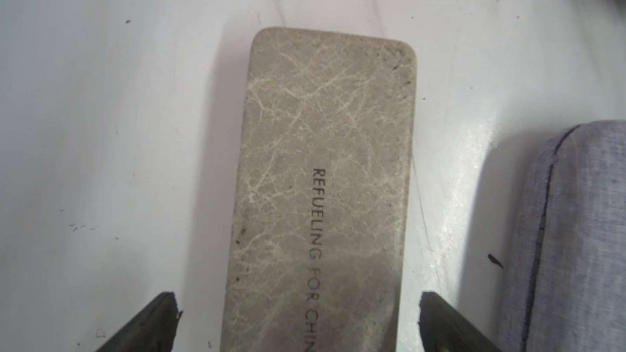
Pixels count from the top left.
For the tan eyeglass case located at <321, 194> to end up at the grey fabric case located at <599, 256>, does it shift right or left?
right
In this photo, which way must the grey fabric case located at <599, 256> travel vertically to reach the tan eyeglass case located at <321, 194>: up or down?
up
